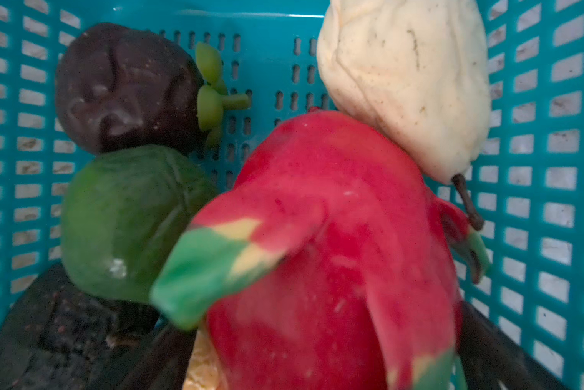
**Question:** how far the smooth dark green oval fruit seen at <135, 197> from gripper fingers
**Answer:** Measured from the fingertips, the smooth dark green oval fruit seen at <135, 197> is 3.2in away.

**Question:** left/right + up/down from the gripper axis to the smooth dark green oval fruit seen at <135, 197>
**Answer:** The alignment correction needed for the smooth dark green oval fruit seen at <135, 197> in gripper coordinates is 2.7in left and 1.4in up.

